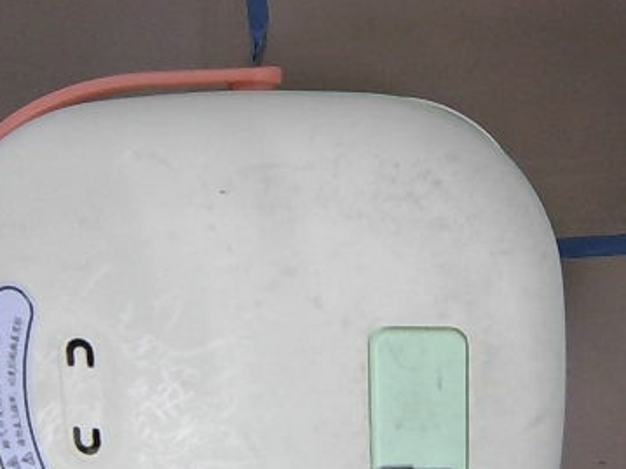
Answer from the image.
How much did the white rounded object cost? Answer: Can't tell from the photo.
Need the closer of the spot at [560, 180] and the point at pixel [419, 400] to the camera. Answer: the point at pixel [419, 400]
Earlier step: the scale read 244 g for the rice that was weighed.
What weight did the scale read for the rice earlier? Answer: 244 g
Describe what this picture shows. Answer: A close view of the top of a white, rounded appliance with a pinkish-orange handle, a light green panel and a label, on a brown surface with blue strips.
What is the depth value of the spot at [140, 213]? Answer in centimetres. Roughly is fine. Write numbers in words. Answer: twenty-two centimetres
